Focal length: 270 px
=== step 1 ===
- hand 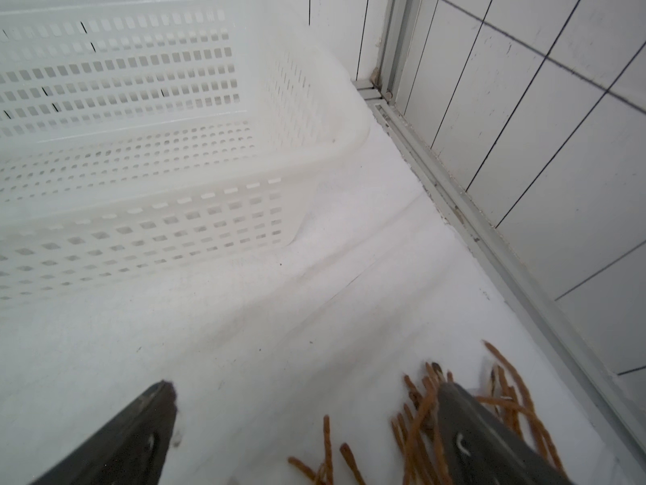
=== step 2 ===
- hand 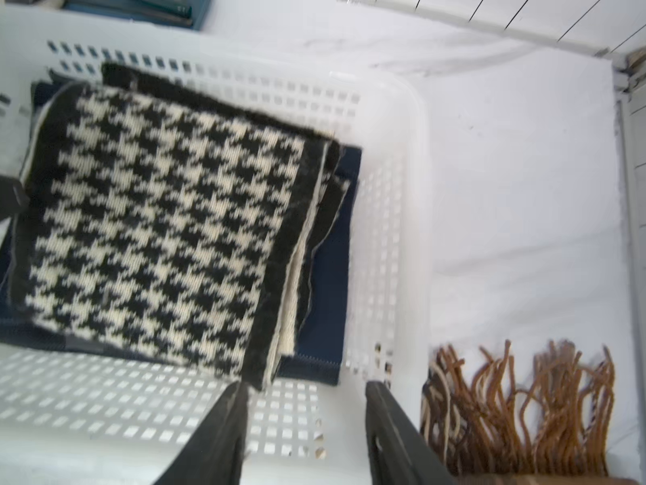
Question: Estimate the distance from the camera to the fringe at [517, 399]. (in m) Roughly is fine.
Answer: About 0.28 m from the camera.

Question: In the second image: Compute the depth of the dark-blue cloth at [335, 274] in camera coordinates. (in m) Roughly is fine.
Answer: The depth is 0.26 m.

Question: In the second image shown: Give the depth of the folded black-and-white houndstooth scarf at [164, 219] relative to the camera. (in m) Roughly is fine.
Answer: Roughly 0.21 m.

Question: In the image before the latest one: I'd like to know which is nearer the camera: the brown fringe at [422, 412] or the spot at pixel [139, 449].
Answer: The spot at pixel [139, 449], by the look of it.

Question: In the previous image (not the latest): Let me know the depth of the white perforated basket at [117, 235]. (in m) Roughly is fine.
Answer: Its depth is about 0.14 m.

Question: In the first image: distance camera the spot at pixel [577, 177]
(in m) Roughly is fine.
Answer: 0.23 m.

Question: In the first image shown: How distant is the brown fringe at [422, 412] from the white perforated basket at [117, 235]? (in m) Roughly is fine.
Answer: Just about 0.19 m.

